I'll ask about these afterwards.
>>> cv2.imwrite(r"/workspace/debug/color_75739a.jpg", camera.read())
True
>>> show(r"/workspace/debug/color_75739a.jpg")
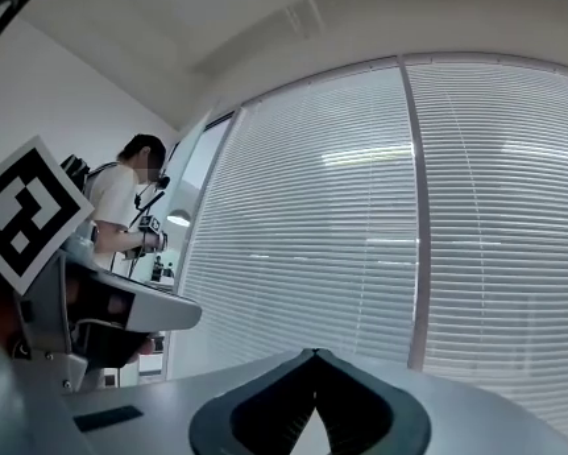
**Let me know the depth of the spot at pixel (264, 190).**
That's 911 millimeters.

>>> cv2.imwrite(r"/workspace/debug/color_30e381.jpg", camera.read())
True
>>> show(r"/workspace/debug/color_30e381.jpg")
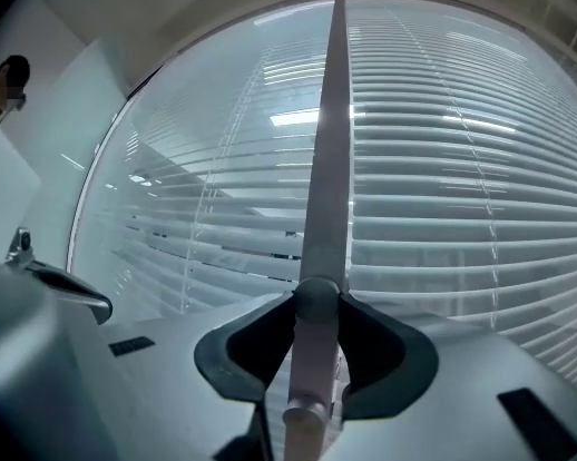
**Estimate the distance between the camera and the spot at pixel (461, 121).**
102 millimeters, roughly.

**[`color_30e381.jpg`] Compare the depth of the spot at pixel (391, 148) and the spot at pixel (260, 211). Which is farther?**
The spot at pixel (260, 211).

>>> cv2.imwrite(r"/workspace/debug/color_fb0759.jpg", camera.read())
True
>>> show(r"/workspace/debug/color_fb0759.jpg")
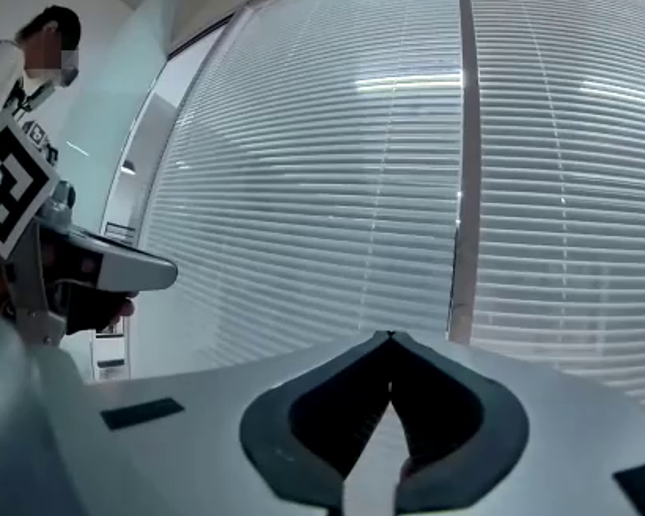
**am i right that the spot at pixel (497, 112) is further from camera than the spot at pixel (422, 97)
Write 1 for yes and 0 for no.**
0

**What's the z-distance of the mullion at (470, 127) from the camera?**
I'd say 315 millimeters.

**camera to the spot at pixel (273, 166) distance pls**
525 millimeters.

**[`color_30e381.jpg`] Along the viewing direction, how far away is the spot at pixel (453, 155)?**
About 105 millimeters.

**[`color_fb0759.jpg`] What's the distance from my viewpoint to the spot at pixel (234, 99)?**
About 639 millimeters.

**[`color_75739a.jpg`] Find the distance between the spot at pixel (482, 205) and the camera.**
411 millimeters from the camera.

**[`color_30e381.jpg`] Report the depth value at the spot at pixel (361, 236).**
The depth is 126 millimeters.

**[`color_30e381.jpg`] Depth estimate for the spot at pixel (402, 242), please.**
Around 114 millimeters.

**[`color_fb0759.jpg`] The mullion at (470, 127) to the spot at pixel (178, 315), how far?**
I'd say 815 millimeters.

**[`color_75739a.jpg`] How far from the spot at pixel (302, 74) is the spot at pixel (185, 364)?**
I'd say 1787 millimeters.

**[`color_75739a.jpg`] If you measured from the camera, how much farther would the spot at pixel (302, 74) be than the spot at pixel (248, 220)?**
Around 286 millimeters, I think.

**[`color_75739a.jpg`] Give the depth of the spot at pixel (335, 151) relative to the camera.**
That's 789 millimeters.

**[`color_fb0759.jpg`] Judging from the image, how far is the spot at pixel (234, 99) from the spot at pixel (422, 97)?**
571 millimeters

